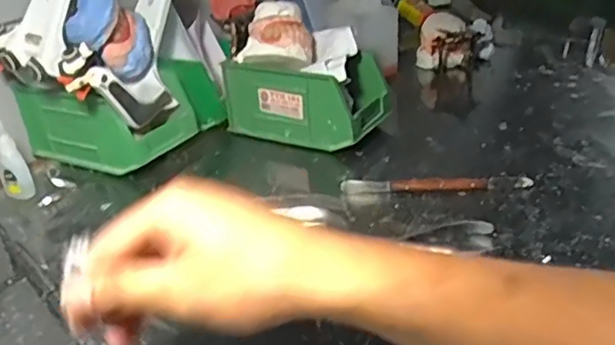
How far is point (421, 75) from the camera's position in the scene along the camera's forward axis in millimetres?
927

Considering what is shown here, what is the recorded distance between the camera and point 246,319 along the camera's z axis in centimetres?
28.3

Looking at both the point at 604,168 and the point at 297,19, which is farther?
the point at 297,19

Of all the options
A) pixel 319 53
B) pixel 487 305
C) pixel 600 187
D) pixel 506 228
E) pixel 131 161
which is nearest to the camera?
pixel 487 305

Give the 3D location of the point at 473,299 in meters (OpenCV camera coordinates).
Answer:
(0.075, 0.057, 0.277)

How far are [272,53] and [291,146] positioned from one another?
0.108 meters

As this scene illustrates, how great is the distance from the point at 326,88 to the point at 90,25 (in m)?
0.238

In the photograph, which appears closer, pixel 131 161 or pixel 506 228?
pixel 506 228

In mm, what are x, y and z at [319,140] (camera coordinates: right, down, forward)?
(13, -35, 675)

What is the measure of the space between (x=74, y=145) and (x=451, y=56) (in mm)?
542

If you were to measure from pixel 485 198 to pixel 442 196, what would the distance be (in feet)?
0.122

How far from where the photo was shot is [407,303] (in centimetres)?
27.8

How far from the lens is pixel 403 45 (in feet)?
3.821

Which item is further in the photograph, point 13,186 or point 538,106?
point 538,106

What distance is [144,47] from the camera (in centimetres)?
65.2

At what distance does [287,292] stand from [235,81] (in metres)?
0.453

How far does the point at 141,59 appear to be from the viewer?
2.117 ft

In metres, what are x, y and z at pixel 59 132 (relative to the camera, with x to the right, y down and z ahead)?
(-0.273, -0.044, 0.672)

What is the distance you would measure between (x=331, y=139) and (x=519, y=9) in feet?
3.051

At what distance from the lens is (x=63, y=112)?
655mm

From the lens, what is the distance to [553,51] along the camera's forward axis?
1391 mm

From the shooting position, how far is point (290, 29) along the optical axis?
0.670 m

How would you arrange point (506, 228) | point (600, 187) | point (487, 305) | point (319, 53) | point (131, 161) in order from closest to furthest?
point (487, 305), point (506, 228), point (600, 187), point (131, 161), point (319, 53)
